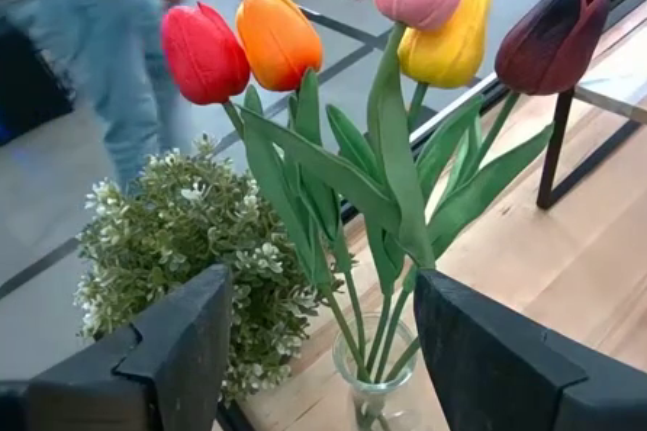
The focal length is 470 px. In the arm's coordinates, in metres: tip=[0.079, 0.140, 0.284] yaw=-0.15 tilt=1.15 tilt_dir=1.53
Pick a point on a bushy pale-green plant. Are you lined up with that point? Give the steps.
Bushy pale-green plant: at (183, 235)
Going straight down, the gripper lands: below the image
Gap right in the image ≈ -0.096 m
Gap up in the image ≈ 0.119 m
Image right, in the arm's axes = (cos(yaw), sin(yaw)) = (cos(-0.15), sin(-0.15)) = (0.989, -0.149)
Image up, in the arm's axes = (-sin(yaw), cos(yaw)) = (0.149, 0.989)
Move = gap right × image right + gap up × image up = -0.096 × (0.989, -0.149) + 0.119 × (0.149, 0.989) = (-0.077, 0.132) m
New position = tip + move = (0.079, 0.140) + (-0.077, 0.132) = (0.002, 0.272) m
Length of the move = √((-0.077)² + 0.132²) = 0.153 m
Lined up (within 0.02 m)? 0.153 ≥ 0.02, so no
